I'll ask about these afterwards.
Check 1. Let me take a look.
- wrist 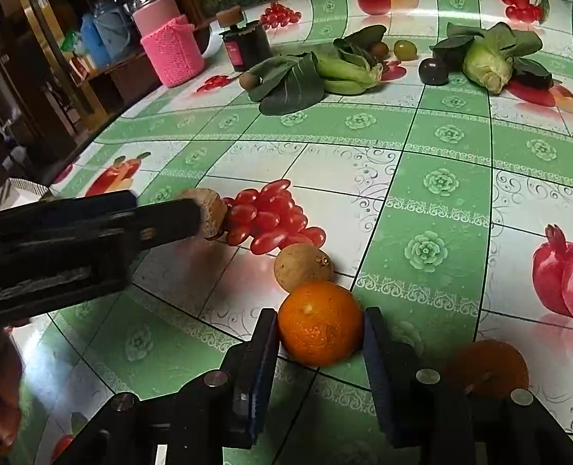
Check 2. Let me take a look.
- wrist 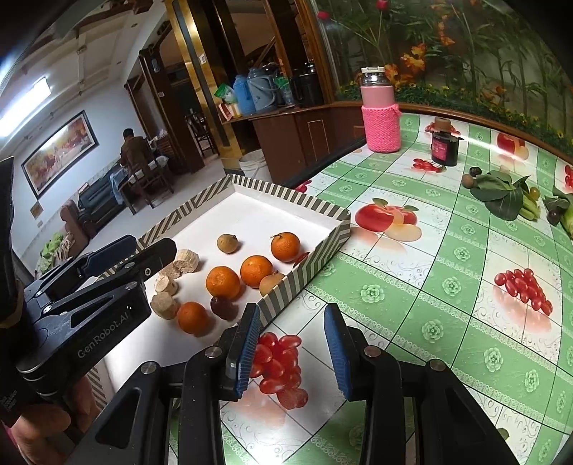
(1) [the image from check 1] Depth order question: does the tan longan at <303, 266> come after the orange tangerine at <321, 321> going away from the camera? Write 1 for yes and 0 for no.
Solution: 1
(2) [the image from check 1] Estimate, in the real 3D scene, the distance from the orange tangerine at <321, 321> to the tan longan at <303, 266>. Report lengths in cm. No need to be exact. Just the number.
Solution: 3
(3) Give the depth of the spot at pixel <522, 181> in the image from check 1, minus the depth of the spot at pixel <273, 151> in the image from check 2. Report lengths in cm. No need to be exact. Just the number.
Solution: -141
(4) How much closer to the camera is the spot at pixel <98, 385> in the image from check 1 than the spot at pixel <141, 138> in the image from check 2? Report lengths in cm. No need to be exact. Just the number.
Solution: 215
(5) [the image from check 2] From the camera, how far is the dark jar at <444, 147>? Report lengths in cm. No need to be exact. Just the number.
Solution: 30
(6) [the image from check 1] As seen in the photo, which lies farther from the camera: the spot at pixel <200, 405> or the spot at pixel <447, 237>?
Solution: spot at pixel <447, 237>
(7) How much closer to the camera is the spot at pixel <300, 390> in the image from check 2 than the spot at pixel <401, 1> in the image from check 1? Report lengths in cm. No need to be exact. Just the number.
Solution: 19
